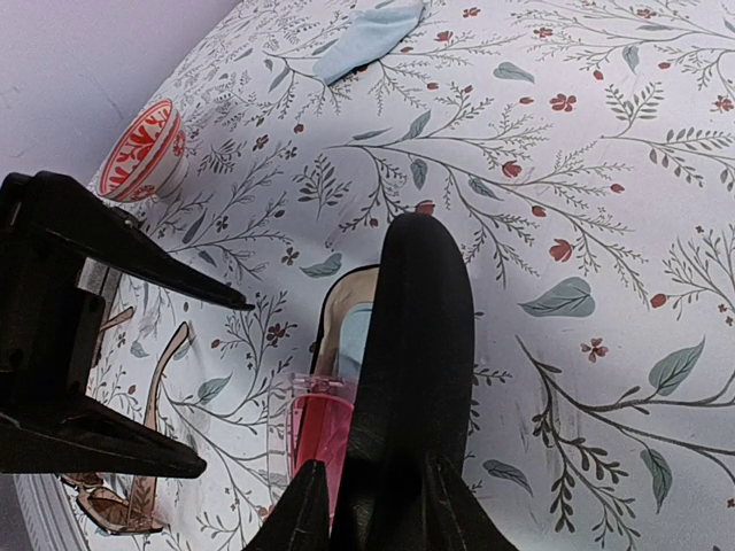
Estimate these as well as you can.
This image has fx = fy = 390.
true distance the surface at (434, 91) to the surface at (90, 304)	24.2 centimetres
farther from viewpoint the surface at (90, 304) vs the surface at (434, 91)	the surface at (434, 91)
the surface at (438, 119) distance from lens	23.5 centimetres
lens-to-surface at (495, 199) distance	19.5 centimetres
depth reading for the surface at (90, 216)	10.6 centimetres
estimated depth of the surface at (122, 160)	34.7 centimetres
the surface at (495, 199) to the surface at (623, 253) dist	7.2 centimetres
